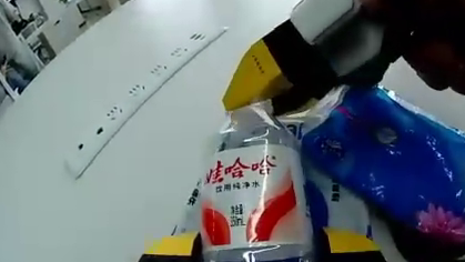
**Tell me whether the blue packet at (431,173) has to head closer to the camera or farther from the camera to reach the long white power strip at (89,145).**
farther

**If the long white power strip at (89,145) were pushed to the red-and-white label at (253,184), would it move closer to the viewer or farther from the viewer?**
closer

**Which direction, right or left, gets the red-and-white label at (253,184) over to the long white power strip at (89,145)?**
left

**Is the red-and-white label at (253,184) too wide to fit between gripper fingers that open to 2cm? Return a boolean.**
true

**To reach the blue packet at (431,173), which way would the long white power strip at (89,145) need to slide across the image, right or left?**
right

